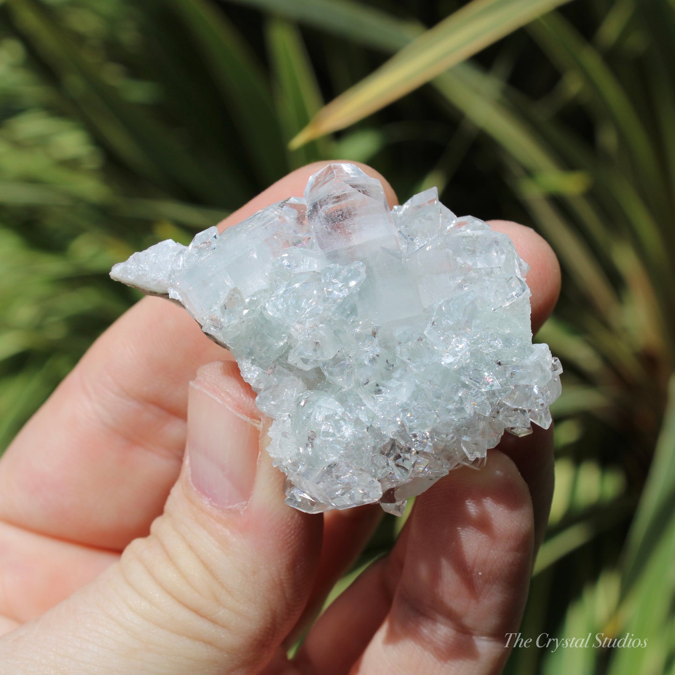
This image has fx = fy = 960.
- Which of point <81, 483> or the white crystal near <367, 336> is the shorter distance from the camera? Tell me briefly.
- Looks like the white crystal near <367, 336>.
- Quick one: depth of point <362, 225>? Answer in a sentence.
- It's about 135mm away.
- Determine whether point <307, 427> is located at a distance greater than 61mm from the camera. Yes or no?
- yes
- What's the depth to point <455, 48>? Answer in a sentence.
- I'd say 192mm.
- How far would I have to move to get from the white crystal near <367, 336> to point <81, 483> in a straight line? Answer in a sentence.
- I get 84mm.
